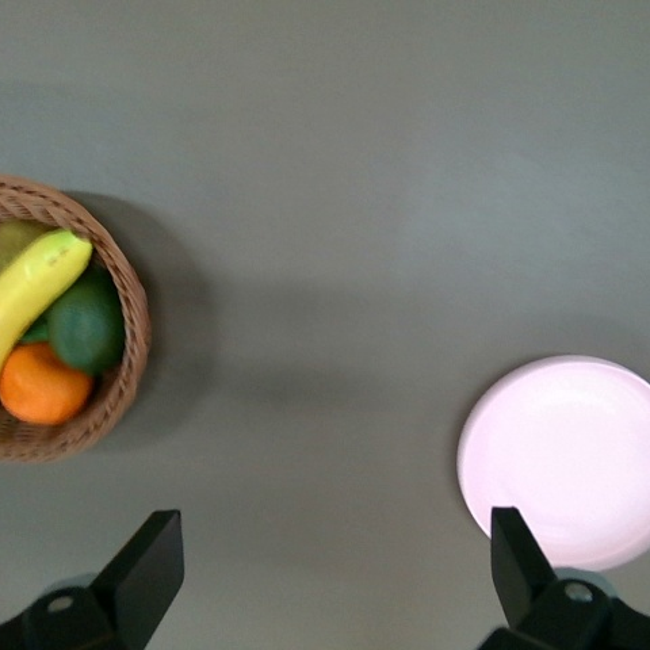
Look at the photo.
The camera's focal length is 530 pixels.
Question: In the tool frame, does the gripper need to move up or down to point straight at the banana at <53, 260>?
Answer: In gripper coordinates, the vertical direction toward the banana at <53, 260> is up.

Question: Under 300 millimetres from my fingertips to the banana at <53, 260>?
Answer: no

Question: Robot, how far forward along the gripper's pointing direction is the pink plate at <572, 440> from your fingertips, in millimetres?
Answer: 305 millimetres.

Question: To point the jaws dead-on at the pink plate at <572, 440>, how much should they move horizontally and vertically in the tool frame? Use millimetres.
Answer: The gripper should go 197 millimetres to the right and 80 millimetres down.

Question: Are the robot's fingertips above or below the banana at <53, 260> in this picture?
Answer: In the picture, the robot's fingertips are below the banana at <53, 260>.

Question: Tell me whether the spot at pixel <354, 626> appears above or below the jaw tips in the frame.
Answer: The spot at pixel <354, 626> appears below the jaw tips in the frame.

